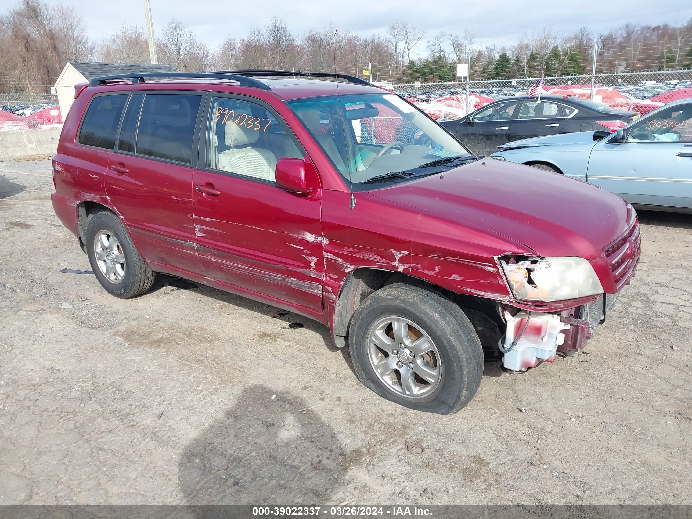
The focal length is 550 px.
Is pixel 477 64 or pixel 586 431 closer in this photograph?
pixel 586 431

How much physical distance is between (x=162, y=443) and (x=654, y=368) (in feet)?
10.5

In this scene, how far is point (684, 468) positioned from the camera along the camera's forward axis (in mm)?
2752

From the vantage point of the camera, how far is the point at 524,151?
7.40 metres

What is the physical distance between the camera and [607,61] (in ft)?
58.9

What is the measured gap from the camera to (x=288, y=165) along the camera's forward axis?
3.35 metres

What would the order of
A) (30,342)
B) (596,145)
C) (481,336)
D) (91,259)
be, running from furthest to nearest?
(596,145) → (91,259) → (30,342) → (481,336)

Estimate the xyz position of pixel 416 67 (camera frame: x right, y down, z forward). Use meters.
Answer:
(2.46, -6.71, 19.19)

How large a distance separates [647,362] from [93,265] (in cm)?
478

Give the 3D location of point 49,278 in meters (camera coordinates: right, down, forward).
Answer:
(-3.14, 0.20, 5.80)

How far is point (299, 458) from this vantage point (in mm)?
2943

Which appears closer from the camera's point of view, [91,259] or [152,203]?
[152,203]

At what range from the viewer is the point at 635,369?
12.1ft

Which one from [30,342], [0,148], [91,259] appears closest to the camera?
[30,342]

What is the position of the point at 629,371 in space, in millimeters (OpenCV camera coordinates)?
(1900, 755, 3678)

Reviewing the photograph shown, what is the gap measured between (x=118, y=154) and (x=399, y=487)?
3570mm

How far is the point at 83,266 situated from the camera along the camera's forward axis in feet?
20.2

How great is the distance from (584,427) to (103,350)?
341 centimetres

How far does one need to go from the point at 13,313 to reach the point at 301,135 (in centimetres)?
330

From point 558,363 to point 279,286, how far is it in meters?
2.02

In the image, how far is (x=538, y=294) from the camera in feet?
9.19

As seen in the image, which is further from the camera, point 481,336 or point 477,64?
point 477,64

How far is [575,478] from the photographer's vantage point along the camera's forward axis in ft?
8.96
